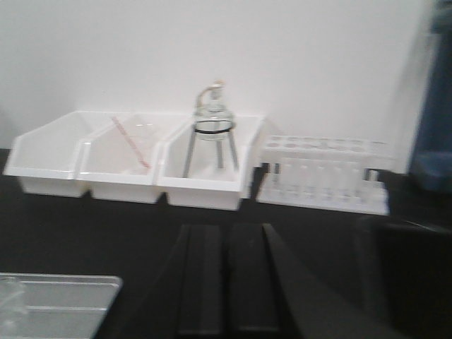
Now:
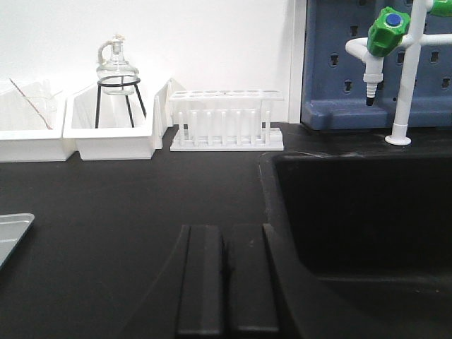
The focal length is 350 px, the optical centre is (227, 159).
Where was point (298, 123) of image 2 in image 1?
[407, 174]
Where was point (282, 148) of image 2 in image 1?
[385, 212]
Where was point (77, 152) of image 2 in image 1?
[166, 193]
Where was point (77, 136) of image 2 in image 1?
[168, 185]
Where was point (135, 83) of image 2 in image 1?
[229, 130]
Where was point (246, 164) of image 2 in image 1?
[344, 233]
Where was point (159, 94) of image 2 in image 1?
[253, 142]
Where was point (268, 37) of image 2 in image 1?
[378, 78]
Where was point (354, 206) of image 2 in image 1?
out of view
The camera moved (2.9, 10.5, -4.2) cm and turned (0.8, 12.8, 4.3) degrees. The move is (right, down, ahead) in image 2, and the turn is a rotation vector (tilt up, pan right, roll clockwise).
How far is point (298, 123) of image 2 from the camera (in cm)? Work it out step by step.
Same point in image 1: (407, 174)
Lens distortion: small
Without the rotation = (407, 174) rotated by (-0.8, -12.8, -4.3) degrees = (318, 168)
Parallax in y = 168 - 123 = 45 px
Pixels from centre = 168 - 159 = 9 px
Depth = (focal length * move down - pixels from centre * move ahead) / parallax = (350 * 10.5 - 9 * (-4.2)) / 45 = (3675 - (-37.8)) / 45 = 3712.8 / 45 = 82.5 cm
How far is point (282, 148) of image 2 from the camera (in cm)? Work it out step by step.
Same point in image 1: (385, 212)
Lens distortion: small
Without the rotation = (385, 212) rotated by (-0.8, -12.8, -4.3) degrees = (302, 205)
Parallax in y = 205 - 148 = 57 px
Pixels from centre = 205 - 159 = 46 px
Depth = (focal length * move down - pixels from centre * move ahead) / parallax = (350 * 10.5 - 46 * (-4.2)) / 57 = (3675 - (-193.2)) / 57 = 3868.2 / 57 = 67.9 cm
